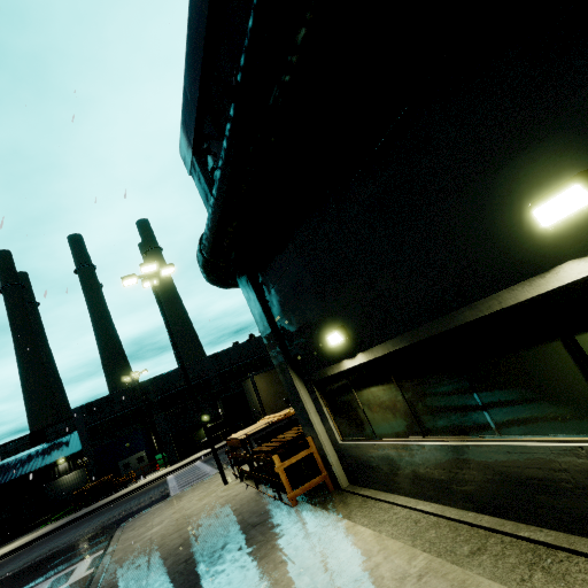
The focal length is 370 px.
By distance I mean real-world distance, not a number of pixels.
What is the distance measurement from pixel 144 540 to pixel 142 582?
4327 mm

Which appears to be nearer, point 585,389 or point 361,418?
point 585,389

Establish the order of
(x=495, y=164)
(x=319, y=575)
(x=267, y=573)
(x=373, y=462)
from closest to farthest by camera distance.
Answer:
(x=495, y=164) → (x=319, y=575) → (x=267, y=573) → (x=373, y=462)

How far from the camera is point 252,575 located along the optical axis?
6.36m

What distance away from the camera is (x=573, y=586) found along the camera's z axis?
3.75 meters

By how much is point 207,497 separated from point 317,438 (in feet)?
24.9

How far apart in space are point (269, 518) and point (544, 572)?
245 inches

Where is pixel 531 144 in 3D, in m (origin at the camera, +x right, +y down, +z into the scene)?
(2.09, -1.34, 3.38)

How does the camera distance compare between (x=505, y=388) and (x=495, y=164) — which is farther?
(x=505, y=388)

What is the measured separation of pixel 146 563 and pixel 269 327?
272 inches

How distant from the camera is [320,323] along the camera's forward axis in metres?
7.73

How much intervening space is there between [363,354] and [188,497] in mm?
13243

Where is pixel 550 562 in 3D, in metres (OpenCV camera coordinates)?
(2.70, 2.84, 4.15)

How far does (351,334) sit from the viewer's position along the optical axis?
22.5 feet

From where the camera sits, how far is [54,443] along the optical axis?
1768 inches

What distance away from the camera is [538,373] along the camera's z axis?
4175 mm

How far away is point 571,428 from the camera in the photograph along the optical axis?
4.06 meters

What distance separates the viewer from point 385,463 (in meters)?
7.26

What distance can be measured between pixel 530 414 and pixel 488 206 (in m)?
2.43

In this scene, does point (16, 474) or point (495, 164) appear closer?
point (495, 164)

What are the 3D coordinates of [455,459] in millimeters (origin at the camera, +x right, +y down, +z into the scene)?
(2309, 2395, 5543)

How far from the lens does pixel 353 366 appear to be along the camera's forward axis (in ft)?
23.9

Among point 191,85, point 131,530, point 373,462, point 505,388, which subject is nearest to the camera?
point 505,388
